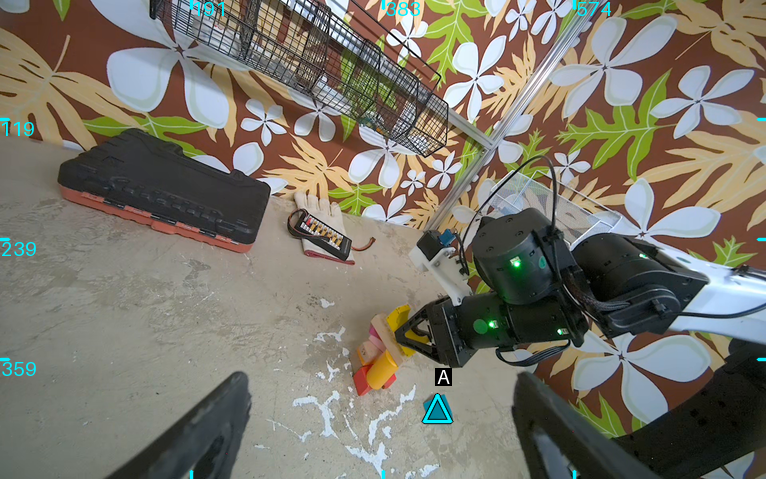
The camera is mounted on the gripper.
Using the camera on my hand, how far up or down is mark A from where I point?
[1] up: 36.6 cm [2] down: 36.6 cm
[2] down: 36.6 cm
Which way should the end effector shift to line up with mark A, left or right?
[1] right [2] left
[1] right
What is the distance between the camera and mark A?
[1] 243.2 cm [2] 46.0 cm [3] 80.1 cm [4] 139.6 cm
[2] 46.0 cm
